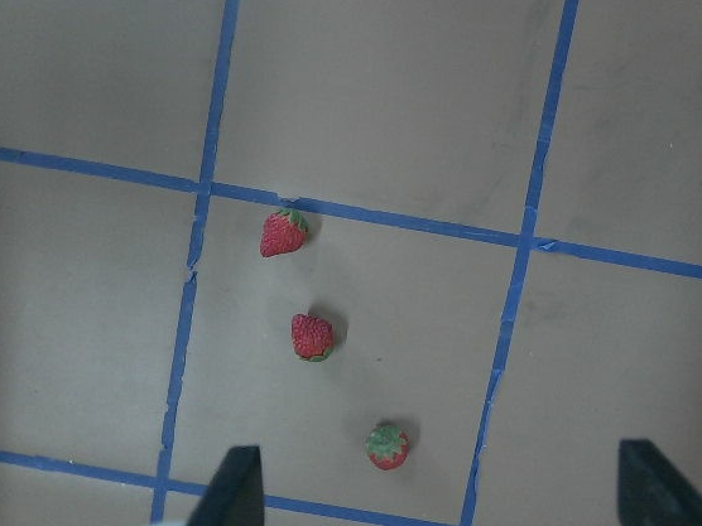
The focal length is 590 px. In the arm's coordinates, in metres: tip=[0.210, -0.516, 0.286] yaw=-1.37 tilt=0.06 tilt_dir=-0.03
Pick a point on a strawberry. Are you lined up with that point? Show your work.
Strawberry: at (284, 225)
Spot straight below the gripper: (407, 304)
Gap right in the image ≈ -0.085 m
Gap up in the image ≈ 0.062 m
Image right, in the arm's axes = (cos(yaw), sin(yaw)) = (cos(-1.37), sin(-1.37)) = (0.199, -0.980)
Image up, in the arm's axes = (-sin(yaw), cos(yaw)) = (0.980, 0.199)
Move = gap right * image right + gap up * image up = -0.085 * (0.199, -0.980) + 0.062 * (0.980, 0.199) = (0.044, 0.096) m
New position = tip + move = (0.210, -0.516) + (0.044, 0.096) = (0.254, -0.420) m
Length of the move = sqrt(0.044^2 + 0.096^2) = 0.106 m
Lined up (within 0.02 m)? 0.106 >= 0.02, so no
